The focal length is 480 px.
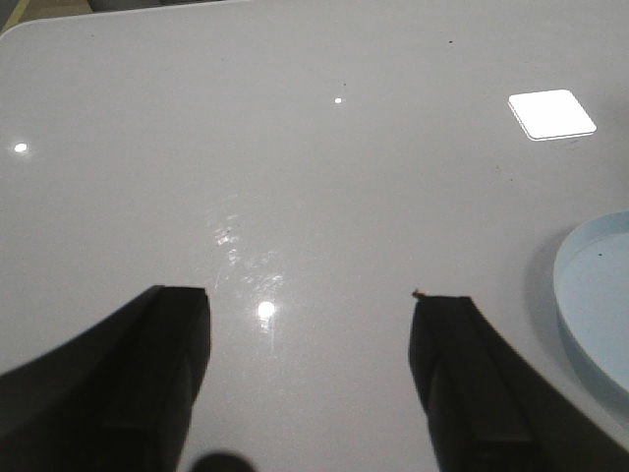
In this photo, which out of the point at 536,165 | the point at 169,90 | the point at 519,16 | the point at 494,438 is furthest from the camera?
the point at 519,16

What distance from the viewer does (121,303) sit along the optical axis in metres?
0.404

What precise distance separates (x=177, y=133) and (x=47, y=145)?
5.64 inches

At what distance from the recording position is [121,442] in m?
0.074

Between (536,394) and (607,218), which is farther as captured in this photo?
(607,218)

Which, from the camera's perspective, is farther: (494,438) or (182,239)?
(182,239)

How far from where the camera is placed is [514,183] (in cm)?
47.3

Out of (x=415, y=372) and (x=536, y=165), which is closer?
(x=415, y=372)

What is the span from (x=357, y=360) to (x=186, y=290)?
0.906 feet

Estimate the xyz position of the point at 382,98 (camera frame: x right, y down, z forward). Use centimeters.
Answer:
(8.0, -13.6, 57.1)

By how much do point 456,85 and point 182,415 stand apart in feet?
1.844

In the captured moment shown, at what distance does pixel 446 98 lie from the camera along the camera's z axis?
22.25 inches

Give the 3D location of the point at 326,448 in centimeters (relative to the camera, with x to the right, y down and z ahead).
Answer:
(0.8, 15.7, 32.4)

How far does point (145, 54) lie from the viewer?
657 mm

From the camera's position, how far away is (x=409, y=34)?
658 millimetres

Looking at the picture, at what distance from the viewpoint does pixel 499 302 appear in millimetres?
390

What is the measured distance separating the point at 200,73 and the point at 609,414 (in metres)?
0.553

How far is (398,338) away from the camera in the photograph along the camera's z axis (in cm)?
37.3

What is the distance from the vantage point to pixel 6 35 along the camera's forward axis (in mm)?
705

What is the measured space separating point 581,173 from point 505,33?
0.865ft

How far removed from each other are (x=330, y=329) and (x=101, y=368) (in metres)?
0.311

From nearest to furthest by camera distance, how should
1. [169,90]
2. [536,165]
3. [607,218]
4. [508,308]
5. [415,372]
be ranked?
[415,372] → [508,308] → [607,218] → [536,165] → [169,90]

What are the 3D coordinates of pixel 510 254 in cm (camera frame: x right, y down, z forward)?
(16.9, 3.5, 42.0)
